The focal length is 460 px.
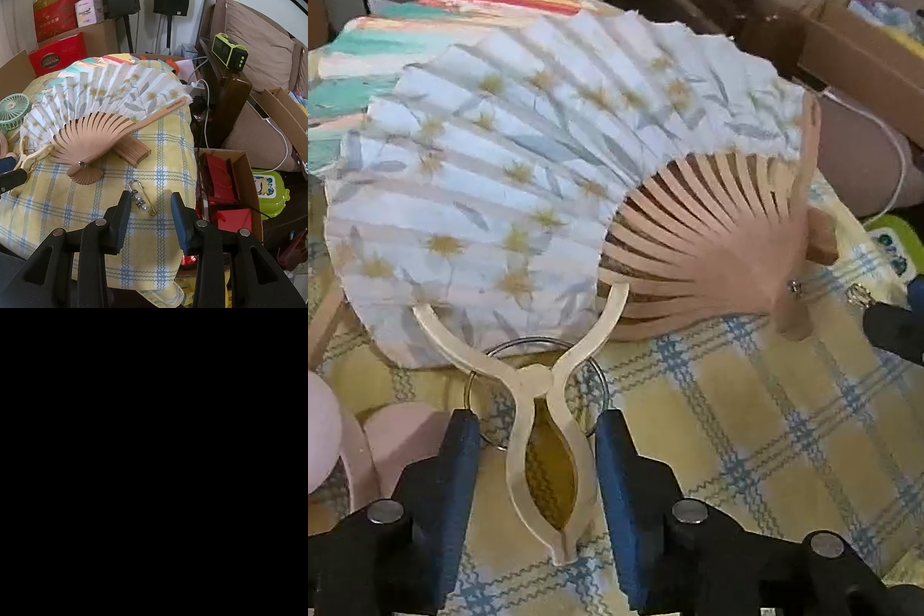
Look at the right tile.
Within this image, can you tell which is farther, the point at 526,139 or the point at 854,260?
the point at 854,260

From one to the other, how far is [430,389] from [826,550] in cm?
12.0

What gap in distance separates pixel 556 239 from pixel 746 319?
0.08 metres

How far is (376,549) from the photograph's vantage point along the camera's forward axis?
2.39 inches

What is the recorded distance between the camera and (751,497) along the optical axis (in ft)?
0.45

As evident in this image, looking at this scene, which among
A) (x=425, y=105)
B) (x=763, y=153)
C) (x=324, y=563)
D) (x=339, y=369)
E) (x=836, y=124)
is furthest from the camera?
(x=836, y=124)

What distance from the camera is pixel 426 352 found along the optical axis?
136 mm

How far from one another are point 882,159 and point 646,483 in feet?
2.37

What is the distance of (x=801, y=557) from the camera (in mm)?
70

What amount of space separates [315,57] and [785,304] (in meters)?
0.31

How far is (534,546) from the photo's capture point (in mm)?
118

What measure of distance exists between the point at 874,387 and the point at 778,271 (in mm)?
63

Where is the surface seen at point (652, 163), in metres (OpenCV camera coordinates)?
(0.015, -0.057, 0.177)

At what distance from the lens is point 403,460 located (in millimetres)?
110

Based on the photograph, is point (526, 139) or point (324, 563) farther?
point (526, 139)

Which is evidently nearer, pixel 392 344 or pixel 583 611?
pixel 583 611

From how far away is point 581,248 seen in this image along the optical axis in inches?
6.14

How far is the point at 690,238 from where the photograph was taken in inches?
6.59

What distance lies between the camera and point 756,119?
0.671 ft

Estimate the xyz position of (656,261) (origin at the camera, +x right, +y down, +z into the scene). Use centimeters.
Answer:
(1.4, -1.6, 16.2)

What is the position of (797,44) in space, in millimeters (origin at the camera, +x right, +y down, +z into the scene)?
(210, -280, 421)

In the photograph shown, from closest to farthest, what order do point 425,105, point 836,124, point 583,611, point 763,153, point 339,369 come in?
point 583,611 < point 339,369 < point 425,105 < point 763,153 < point 836,124

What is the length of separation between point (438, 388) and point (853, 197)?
2.154 ft
